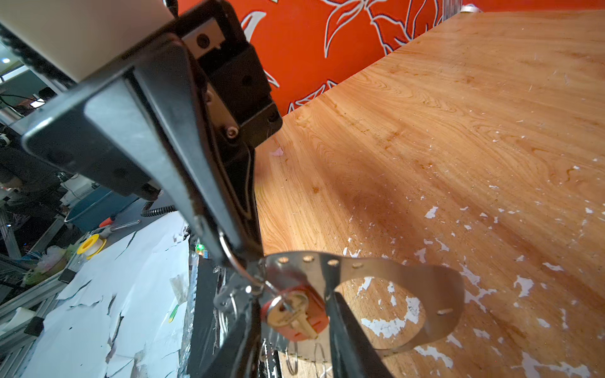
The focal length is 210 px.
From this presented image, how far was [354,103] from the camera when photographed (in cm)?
52.5

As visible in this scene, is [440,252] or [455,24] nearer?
[440,252]

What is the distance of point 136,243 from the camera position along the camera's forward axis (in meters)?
0.507

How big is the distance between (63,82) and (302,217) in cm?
29.1

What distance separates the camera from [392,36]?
660mm

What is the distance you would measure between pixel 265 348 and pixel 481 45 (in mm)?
673

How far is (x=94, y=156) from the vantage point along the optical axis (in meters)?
0.096

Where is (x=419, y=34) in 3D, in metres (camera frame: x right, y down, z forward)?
(0.398, -0.449, 0.679)

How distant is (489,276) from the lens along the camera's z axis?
0.200 meters

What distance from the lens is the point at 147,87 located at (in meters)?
0.078

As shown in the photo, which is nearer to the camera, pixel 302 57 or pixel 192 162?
pixel 192 162

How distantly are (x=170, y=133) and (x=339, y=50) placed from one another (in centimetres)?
69.5

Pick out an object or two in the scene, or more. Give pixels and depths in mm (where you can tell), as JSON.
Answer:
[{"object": "orange key", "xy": [288, 315]}, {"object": "counter", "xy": [458, 131], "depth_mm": 331}]

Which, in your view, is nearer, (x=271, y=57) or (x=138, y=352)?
(x=138, y=352)

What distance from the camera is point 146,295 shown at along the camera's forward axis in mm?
375

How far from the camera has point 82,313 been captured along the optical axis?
1.351 feet

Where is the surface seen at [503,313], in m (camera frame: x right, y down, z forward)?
(0.177, 0.103, 0.180)

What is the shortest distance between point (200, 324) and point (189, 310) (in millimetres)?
36
